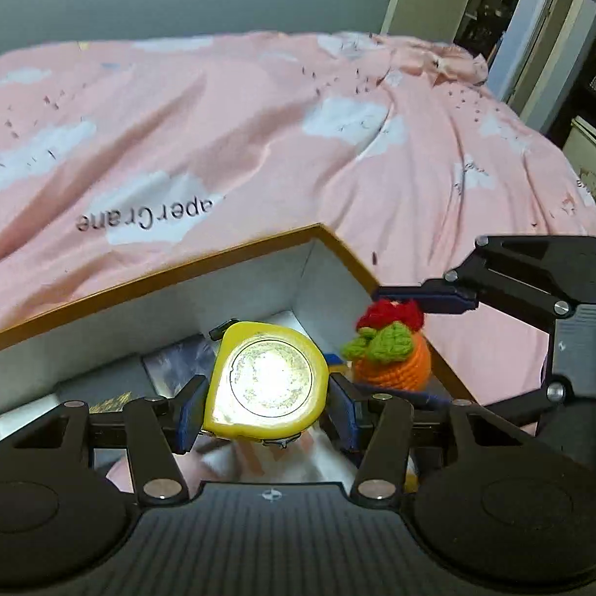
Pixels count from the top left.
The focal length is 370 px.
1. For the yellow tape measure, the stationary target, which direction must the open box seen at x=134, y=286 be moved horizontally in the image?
right
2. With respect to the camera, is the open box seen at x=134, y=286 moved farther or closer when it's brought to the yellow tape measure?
closer
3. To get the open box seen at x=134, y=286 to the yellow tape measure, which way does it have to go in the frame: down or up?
down
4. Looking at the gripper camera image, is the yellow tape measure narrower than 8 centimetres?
Yes.
